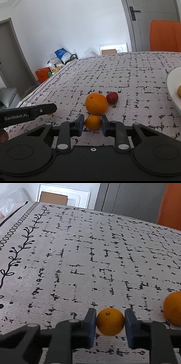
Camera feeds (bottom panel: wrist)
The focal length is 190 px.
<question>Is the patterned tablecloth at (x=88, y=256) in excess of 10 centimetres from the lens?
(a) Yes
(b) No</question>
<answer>a</answer>
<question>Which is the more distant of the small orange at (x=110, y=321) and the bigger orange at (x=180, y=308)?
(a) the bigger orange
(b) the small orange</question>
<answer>a</answer>
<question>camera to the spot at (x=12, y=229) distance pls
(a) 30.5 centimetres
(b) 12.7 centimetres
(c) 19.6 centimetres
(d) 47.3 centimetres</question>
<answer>a</answer>
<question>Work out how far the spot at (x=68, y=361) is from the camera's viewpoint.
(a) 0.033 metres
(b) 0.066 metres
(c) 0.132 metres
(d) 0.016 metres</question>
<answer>b</answer>
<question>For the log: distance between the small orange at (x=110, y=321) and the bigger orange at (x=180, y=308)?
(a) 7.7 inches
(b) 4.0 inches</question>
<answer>b</answer>
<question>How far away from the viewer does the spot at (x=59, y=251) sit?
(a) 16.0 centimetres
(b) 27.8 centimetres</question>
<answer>b</answer>
